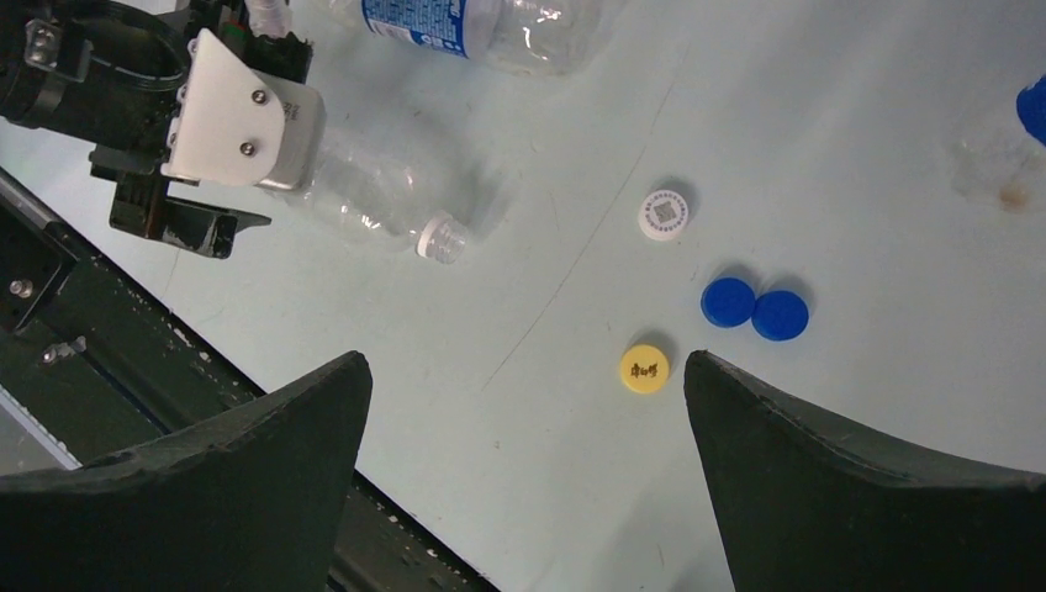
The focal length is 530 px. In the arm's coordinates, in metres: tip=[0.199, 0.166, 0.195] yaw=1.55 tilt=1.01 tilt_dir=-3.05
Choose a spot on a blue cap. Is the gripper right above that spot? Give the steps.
Blue cap: pixel (728, 299)
Spot straight below the gripper: (581, 359)
Offset right in the image ~ 0.089 m
Offset up in the image ~ 0.035 m
Image right, in the arm's axes = (cos(yaw), sin(yaw)) = (cos(1.55), sin(1.55)) = (0.021, 1.000)
Image up, in the arm's axes = (-sin(yaw), cos(yaw)) = (-1.000, 0.021)
Move = offset right * image right + offset up * image up = 0.089 * (0.021, 1.000) + 0.035 * (-1.000, 0.021) = (-0.033, 0.090) m
New position = tip + move = (0.199, 0.166) + (-0.033, 0.090) = (0.166, 0.256) m
Distance to move = sqrt((-0.033)**2 + 0.090**2) = 0.096 m
Lined up (within 0.02 m)? 0.096 >= 0.02, so no
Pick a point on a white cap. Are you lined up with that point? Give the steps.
White cap: pixel (666, 210)
Spot straight below the gripper: (581, 359)
Offset right in the image ~ 0.055 m
Offset up in the image ~ 0.090 m
Image right, in the arm's axes = (cos(yaw), sin(yaw)) = (cos(1.55), sin(1.55)) = (0.021, 1.000)
Image up, in the arm's axes = (-sin(yaw), cos(yaw)) = (-1.000, 0.021)
Move = offset right * image right + offset up * image up = 0.055 * (0.021, 1.000) + 0.090 * (-1.000, 0.021) = (-0.089, 0.057) m
New position = tip + move = (0.199, 0.166) + (-0.089, 0.057) = (0.110, 0.223) m
Distance to move = sqrt((-0.089)**2 + 0.057**2) = 0.106 m
Lined up (within 0.02 m)? 0.106 >= 0.02, so no
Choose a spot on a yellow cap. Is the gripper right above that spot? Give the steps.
Yellow cap: pixel (644, 363)
Spot straight below the gripper: (581, 359)
Offset right in the image ~ 0.039 m
Offset up in the image ~ -0.002 m
Image right, in the arm's axes = (cos(yaw), sin(yaw)) = (cos(1.55), sin(1.55)) = (0.021, 1.000)
Image up, in the arm's axes = (-sin(yaw), cos(yaw)) = (-1.000, 0.021)
Move = offset right * image right + offset up * image up = 0.039 * (0.021, 1.000) + (-0.002) * (-1.000, 0.021) = (0.003, 0.039) m
New position = tip + move = (0.199, 0.166) + (0.003, 0.039) = (0.202, 0.205) m
Distance to move = sqrt(0.003**2 + 0.039**2) = 0.039 m
Lined up (within 0.02 m)? 0.039 >= 0.02, so no
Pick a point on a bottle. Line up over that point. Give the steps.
Bottle: pixel (1000, 148)
Spot straight below the gripper: (581, 359)
Offset right in the image ~ 0.250 m
Offset up in the image ~ 0.121 m
Image right, in the arm's axes = (cos(yaw), sin(yaw)) = (cos(1.55), sin(1.55)) = (0.021, 1.000)
Image up, in the arm's axes = (-sin(yaw), cos(yaw)) = (-1.000, 0.021)
Move = offset right * image right + offset up * image up = 0.250 * (0.021, 1.000) + 0.121 * (-1.000, 0.021) = (-0.116, 0.253) m
New position = tip + move = (0.199, 0.166) + (-0.116, 0.253) = (0.083, 0.419) m
Distance to move = sqrt((-0.116)**2 + 0.253**2) = 0.278 m
Lined up already (within 0.02 m)? 0.278 >= 0.02, so no
